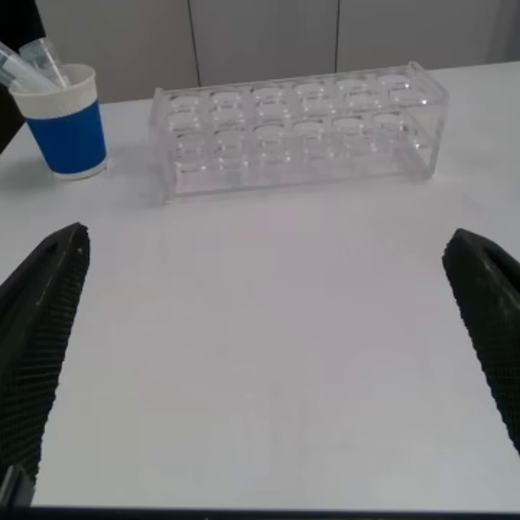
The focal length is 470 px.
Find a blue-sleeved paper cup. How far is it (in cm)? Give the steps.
Position in the image: (62, 113)
Opposite edges: (56, 92), (87, 176)
Size in the image = √((87 - 56)² + (176 - 92)²) = 90 px
Physical size ≈ 8.6 cm
Depth = focal length × physical size / size in the image = 470 × 8.6 / 90 = 44.9 cm
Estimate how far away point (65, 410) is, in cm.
26.6
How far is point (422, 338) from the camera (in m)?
0.278
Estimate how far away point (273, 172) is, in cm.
41.2
